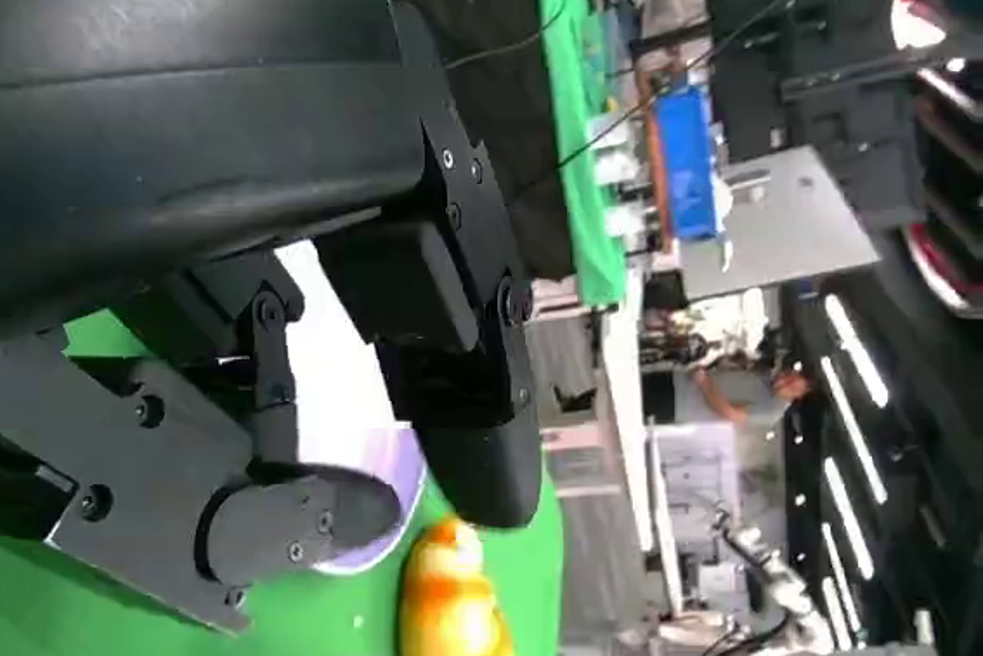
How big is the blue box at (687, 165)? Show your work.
True size ≈ 25.2 cm
Endpoints: (678, 88), (696, 237)
Size in pixels = √((696 − 678)² + (237 − 88)²) = 150 px
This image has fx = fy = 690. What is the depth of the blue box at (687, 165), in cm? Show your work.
Distance = focal length × true size ÷ size in pixels = 690 × 25.2 ÷ 150 = 115.9 cm
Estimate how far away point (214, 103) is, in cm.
6.5
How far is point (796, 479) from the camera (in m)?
4.479
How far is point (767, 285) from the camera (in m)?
1.338
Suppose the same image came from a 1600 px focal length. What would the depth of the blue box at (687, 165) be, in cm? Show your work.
Distance = focal length × true size ÷ size in pixels = 1600 × 25.2 ÷ 150 = 268.8 cm
